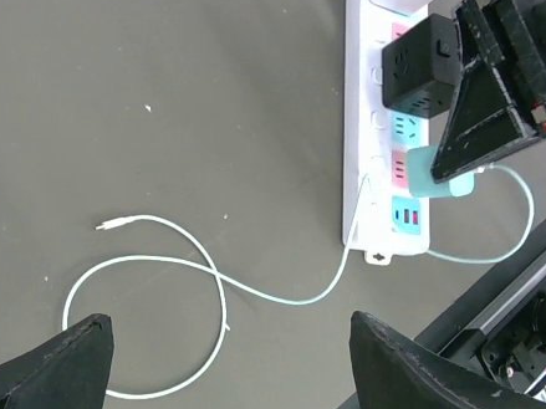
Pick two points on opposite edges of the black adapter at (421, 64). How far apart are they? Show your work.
True span ≈ 7.9 cm
Endpoints: (421, 21), (421, 116)
Span in the image = 116 − 21 = 95 px
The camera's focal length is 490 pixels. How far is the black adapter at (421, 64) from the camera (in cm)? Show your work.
Distance = focal length × true span ÷ span in the image = 490 × 7.9 ÷ 95 = 40.7 cm
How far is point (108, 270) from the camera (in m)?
0.36
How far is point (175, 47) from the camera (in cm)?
40.3
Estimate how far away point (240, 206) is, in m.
0.41
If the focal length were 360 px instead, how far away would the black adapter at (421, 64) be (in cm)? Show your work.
Distance = focal length × true span ÷ span in the image = 360 × 7.9 ÷ 95 = 29.9 cm
